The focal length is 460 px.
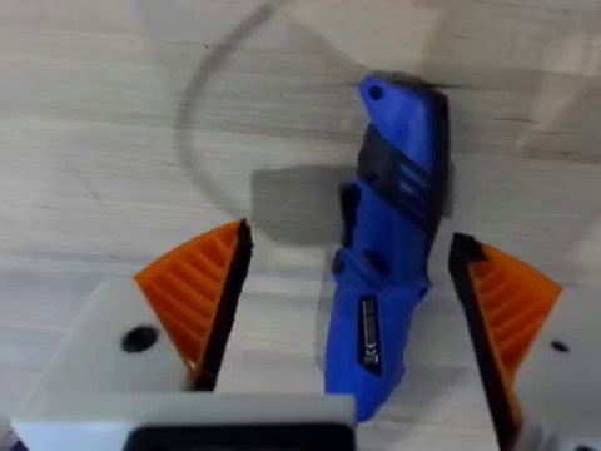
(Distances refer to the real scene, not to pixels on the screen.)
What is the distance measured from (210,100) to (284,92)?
0.133 feet

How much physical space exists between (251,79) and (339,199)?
0.08 metres

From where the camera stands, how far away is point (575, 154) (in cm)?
23.6

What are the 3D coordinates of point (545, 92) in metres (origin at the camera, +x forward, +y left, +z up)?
(0.226, -0.128, 0.070)

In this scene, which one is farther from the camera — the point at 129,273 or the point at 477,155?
the point at 129,273

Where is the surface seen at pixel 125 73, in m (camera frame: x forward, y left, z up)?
(0.252, 0.092, 0.081)

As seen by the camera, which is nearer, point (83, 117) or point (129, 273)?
point (83, 117)

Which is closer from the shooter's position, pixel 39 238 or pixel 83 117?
pixel 83 117

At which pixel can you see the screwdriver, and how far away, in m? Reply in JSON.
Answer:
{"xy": [386, 257], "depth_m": 0.231}

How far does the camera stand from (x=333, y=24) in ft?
0.75

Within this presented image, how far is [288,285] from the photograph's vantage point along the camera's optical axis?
0.950 feet

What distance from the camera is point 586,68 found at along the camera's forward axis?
0.720 ft

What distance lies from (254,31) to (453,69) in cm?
10.4

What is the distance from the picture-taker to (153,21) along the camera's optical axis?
0.789 feet

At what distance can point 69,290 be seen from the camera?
31.1 centimetres

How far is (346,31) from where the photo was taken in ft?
0.75

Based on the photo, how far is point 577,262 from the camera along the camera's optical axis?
0.852 feet

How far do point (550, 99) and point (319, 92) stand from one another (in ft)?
0.40
